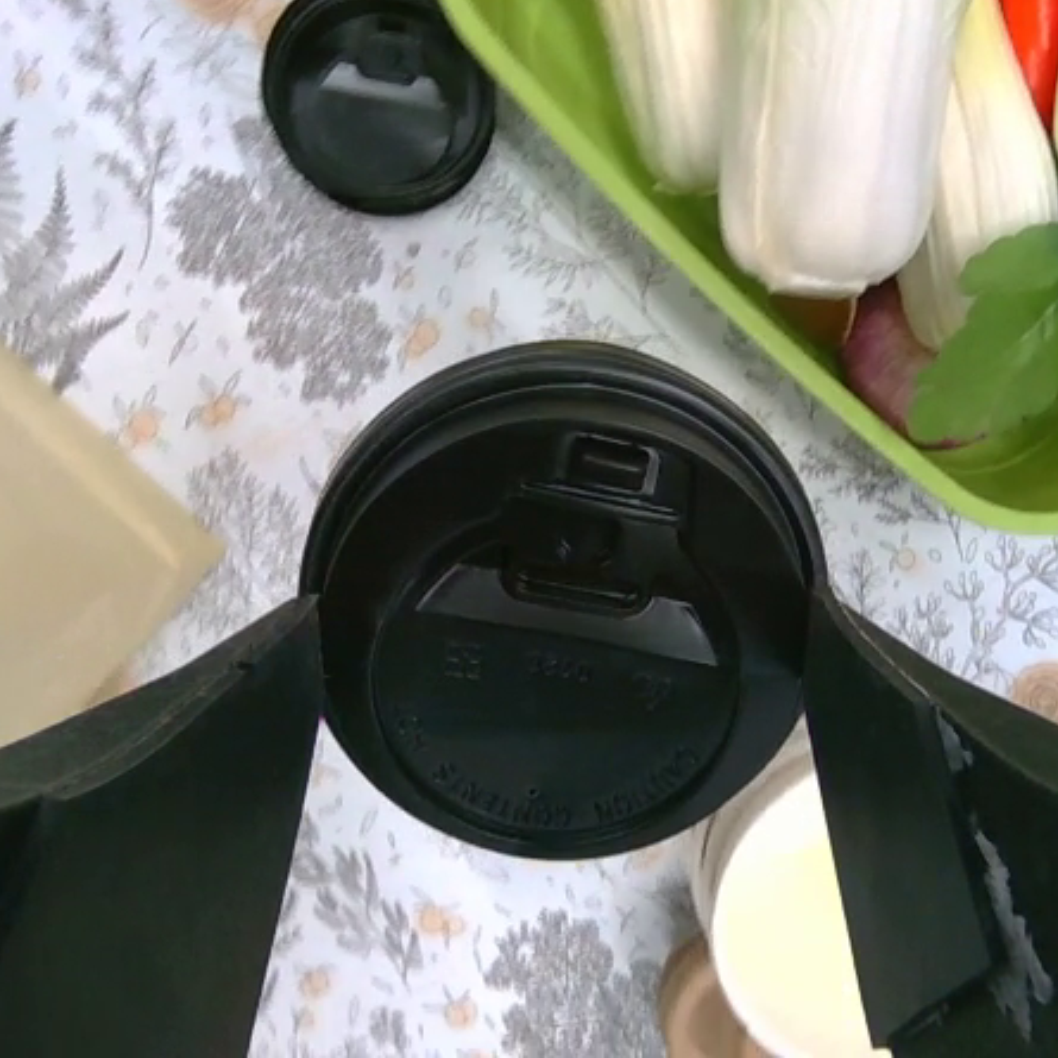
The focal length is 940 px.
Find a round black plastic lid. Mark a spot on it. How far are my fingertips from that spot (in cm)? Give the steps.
Where the fingertips would meet: pixel (567, 618), depth: about 14.9 cm
Round black plastic lid: pixel (562, 569), depth: about 14.3 cm
Forward = object depth - fingertip depth = 14.3 - 14.9 = -0.6 cm
Right of the fingertips: about -0.1 cm
Down from the fingertips: about -0.8 cm
Straight-line distance = sqrt(forward^2 + right^2 + down^2) = sqrt((-0.6)^2 + (-0.1)^2 + (-0.8)^2) = 1.0 cm
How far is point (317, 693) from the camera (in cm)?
13.4
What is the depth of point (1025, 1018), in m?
0.074
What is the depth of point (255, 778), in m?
0.109
